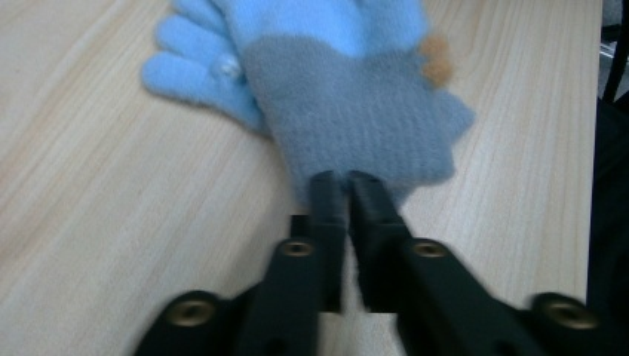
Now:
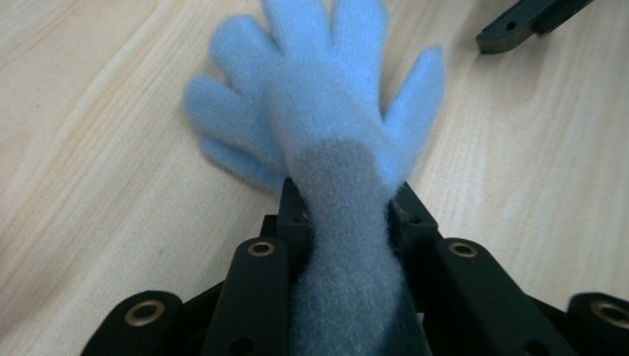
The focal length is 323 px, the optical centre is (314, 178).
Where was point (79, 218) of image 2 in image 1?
[60, 166]
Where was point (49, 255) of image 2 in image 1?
[32, 199]
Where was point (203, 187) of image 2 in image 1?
[177, 135]
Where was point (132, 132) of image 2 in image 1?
[109, 91]
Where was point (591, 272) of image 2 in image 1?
[530, 193]
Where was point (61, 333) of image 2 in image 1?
[45, 266]
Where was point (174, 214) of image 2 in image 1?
[150, 159]
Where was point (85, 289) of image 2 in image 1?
[67, 228]
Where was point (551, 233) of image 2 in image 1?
[494, 162]
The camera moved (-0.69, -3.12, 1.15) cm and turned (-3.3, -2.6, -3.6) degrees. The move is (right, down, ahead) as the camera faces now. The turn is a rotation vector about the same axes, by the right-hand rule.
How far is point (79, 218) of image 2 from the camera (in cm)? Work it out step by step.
Same point in image 1: (60, 166)
Lens distortion: small
Without the rotation = (60, 166) rotated by (3.3, 2.6, 3.6) degrees = (83, 133)
Disparity in y = 133 - 218 = -85 px
Pixels from centre = 133 - 178 = -45 px
Depth = (focal length × move down - pixels from centre × move ahead) / disparity = (323 × (-3.12) - (-45) × 1.15) / (-85) = (-1007.76 - (-51.75)) / (-85) = -956.01 / (-85) = 11.2 cm
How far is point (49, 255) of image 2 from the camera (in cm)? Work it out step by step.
Same point in image 1: (32, 199)
Lens distortion: small
Without the rotation = (32, 199) rotated by (3.3, 2.6, 3.6) degrees = (57, 163)
Disparity in y = 163 - 255 = -92 px
Pixels from centre = 163 - 178 = -15 px
Depth = (focal length × move down - pixels from centre × move ahead) / disparity = (323 × (-3.12) - (-15) × 1.15) / (-92) = (-1007.76 - (-17.25)) / (-92) = -990.51 / (-92) = 10.8 cm
